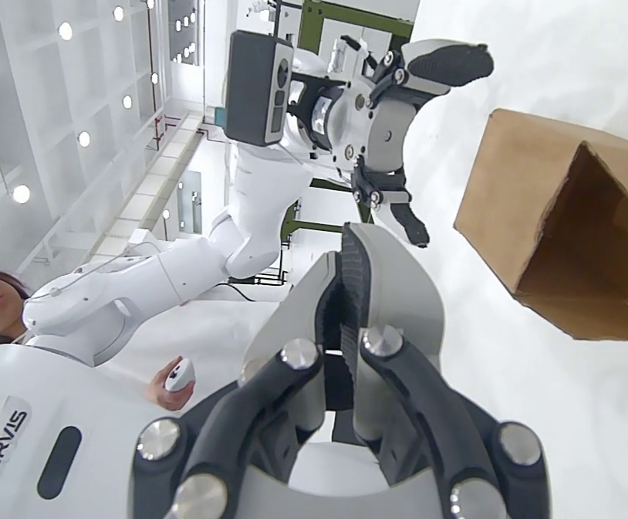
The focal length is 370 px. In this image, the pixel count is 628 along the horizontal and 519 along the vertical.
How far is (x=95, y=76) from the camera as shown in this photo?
517.4cm

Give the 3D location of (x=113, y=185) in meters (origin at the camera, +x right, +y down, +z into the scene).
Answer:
(-3.087, -1.165, 5.858)

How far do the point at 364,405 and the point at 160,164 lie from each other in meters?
6.719

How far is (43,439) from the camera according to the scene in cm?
37.7

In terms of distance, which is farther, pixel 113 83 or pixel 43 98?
pixel 113 83

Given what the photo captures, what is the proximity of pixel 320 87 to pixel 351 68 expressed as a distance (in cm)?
3.1

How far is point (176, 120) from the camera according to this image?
6.294m

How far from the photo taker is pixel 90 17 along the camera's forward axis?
15.877 ft

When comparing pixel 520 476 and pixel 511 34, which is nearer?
pixel 520 476

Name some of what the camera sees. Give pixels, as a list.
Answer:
- small controller [180,372]

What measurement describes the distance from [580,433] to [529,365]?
0.063 meters

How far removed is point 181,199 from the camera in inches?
231.02

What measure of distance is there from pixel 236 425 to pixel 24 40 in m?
5.675

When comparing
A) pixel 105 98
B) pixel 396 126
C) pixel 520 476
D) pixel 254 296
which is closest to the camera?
pixel 520 476

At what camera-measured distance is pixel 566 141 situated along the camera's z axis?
0.146 metres

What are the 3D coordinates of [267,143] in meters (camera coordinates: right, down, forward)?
(-0.032, -0.079, 0.245)

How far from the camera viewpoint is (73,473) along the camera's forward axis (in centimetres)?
38.0

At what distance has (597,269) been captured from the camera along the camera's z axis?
0.207 meters
